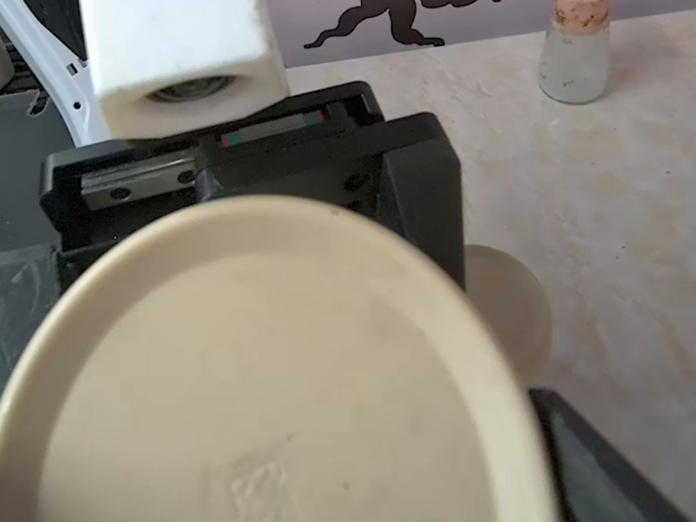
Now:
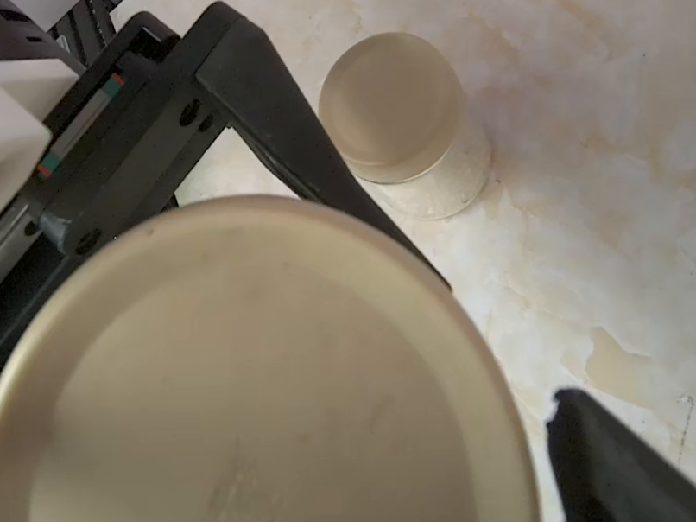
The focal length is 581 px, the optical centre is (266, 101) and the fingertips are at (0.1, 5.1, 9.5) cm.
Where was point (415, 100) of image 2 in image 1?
[516, 324]
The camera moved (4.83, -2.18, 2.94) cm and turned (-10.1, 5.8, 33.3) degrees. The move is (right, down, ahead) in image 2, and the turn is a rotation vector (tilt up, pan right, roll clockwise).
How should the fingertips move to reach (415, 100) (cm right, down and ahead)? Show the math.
In image 1: (516, 324)
Lens distortion: small, but non-square pixels can throw off triangulation
Estimated depth ~ 32.6 cm
Right of the camera = (x - centre x) * depth / focal length = (415 - 266) * 32.6 / 581 = 8.4 cm
Down from the camera = (y - centre y) * depth / focal length = (100 - 101) * 32.6 / 581 = -0.1 cm
Offset = (right, down, depth) - fingertips = (8.4, -0.1, 32.6) - (0.1, 5.1, 9.5) = (8.3, -5.2, 23.1) cm
Between the fingers? no
